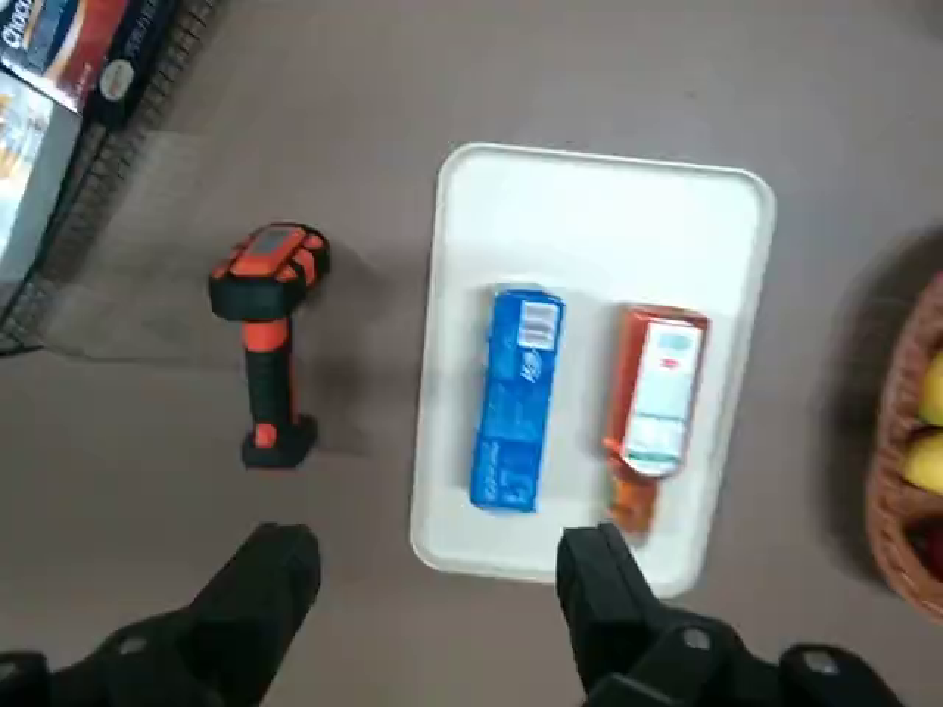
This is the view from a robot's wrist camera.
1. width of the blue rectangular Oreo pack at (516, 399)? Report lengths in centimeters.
5.1cm
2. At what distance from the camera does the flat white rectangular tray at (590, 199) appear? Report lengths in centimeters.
45.7cm
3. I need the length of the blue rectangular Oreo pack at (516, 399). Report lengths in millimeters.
178mm
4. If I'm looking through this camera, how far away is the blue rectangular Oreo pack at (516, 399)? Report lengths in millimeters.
440mm
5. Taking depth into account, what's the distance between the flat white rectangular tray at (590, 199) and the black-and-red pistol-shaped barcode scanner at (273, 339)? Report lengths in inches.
10.6in
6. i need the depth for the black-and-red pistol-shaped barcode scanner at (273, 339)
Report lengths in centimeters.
42.2cm
